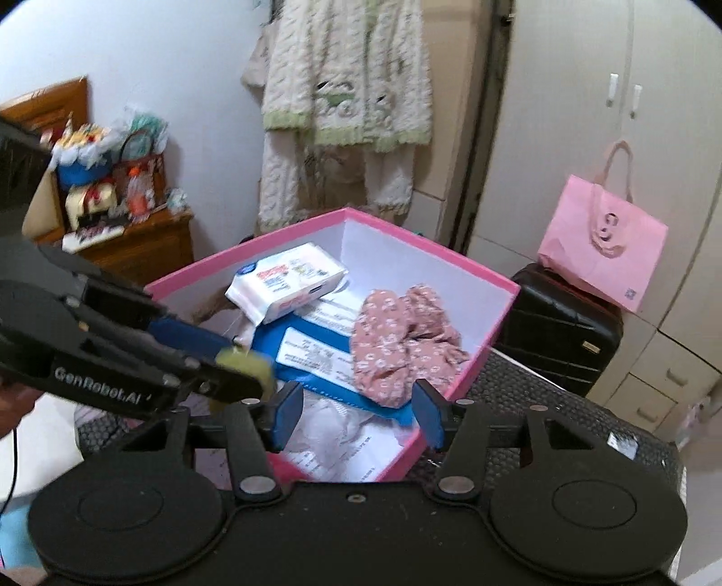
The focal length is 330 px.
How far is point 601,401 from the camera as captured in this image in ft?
3.111

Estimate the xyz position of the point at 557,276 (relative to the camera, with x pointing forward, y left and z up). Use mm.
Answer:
(820, -563, 104)

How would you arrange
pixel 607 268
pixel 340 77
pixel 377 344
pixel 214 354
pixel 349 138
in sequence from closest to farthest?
1. pixel 214 354
2. pixel 377 344
3. pixel 607 268
4. pixel 340 77
5. pixel 349 138

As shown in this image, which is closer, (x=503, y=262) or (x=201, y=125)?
(x=503, y=262)

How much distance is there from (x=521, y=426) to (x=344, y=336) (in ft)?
0.623

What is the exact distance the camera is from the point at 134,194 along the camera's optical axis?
0.852m

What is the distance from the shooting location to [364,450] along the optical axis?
0.256 metres

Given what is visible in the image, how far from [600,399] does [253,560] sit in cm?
130.1

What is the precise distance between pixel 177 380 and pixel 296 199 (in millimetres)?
973

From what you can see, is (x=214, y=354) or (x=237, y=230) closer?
(x=214, y=354)

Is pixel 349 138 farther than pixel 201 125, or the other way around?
pixel 201 125

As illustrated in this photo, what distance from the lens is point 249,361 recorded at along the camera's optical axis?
0.603 ft

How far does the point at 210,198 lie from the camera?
134.6cm

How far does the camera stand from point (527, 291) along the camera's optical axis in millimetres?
794

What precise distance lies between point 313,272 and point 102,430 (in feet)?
0.783

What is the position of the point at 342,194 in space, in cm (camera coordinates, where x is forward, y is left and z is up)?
(143.0, 6.6, 53.0)

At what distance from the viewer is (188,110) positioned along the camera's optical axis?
1.049m

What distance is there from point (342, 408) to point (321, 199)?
1435mm

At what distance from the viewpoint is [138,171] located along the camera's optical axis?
0.830 m

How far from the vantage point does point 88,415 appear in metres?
0.231

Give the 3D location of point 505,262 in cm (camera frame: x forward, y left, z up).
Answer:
(100.5, -47.9, 16.7)

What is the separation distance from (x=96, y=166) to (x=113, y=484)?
1194 millimetres

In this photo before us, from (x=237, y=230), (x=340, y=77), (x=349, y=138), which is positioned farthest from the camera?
(x=237, y=230)
